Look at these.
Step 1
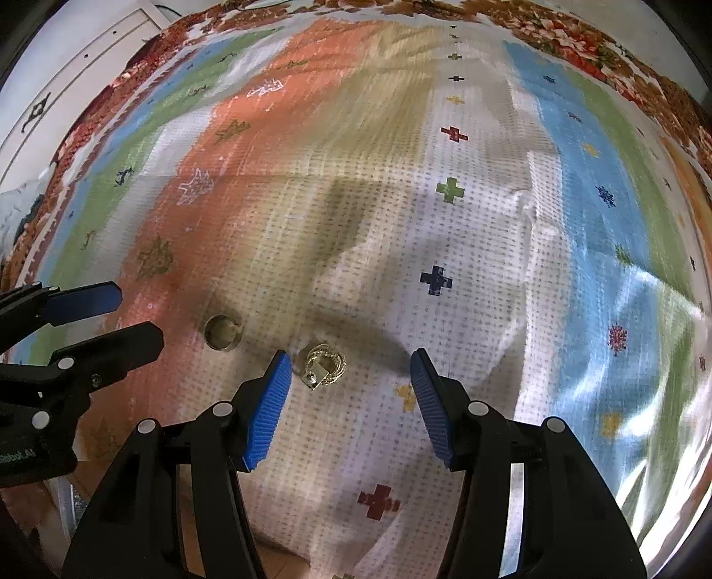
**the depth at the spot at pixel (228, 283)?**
15 cm

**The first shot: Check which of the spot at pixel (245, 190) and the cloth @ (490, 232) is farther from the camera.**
the spot at pixel (245, 190)

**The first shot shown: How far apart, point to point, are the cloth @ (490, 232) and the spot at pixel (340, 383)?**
12 cm

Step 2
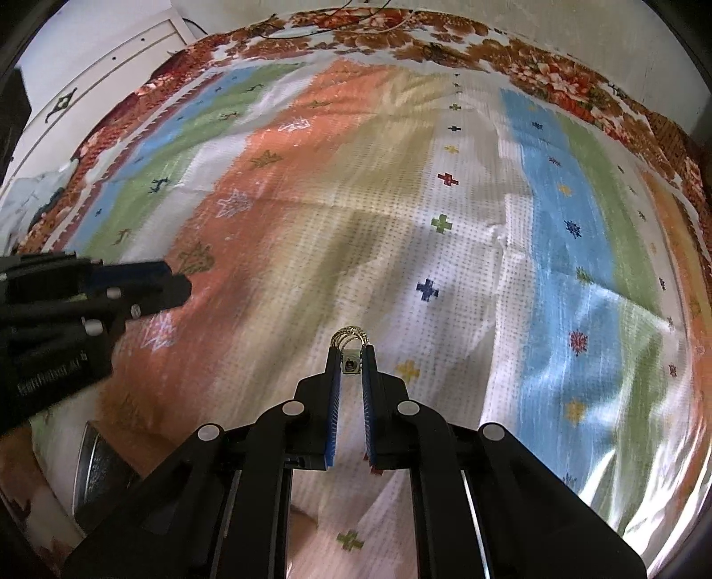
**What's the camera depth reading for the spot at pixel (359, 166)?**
24 cm

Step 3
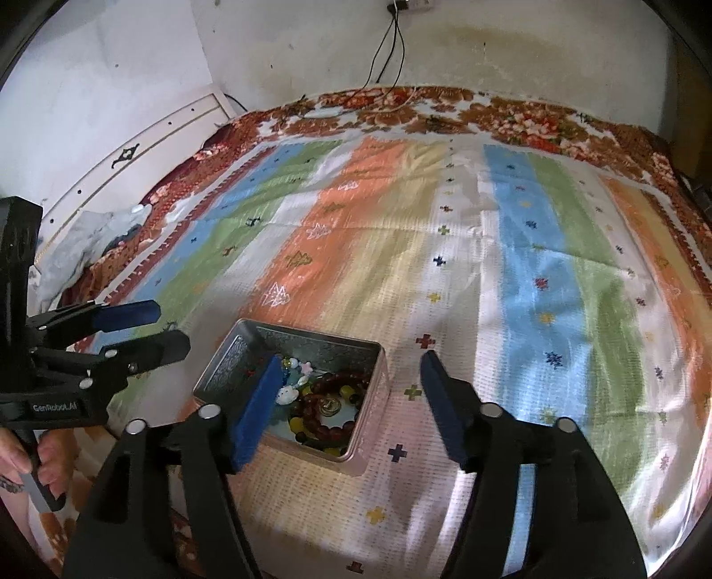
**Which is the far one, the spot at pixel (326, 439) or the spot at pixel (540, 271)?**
the spot at pixel (540, 271)

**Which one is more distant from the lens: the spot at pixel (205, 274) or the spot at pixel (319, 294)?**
the spot at pixel (205, 274)

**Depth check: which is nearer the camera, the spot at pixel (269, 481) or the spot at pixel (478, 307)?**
the spot at pixel (269, 481)

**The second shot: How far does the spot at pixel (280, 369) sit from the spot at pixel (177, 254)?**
15 cm

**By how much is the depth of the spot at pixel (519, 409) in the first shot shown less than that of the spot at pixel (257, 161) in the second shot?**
15 cm

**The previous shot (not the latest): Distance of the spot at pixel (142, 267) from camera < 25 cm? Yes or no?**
yes

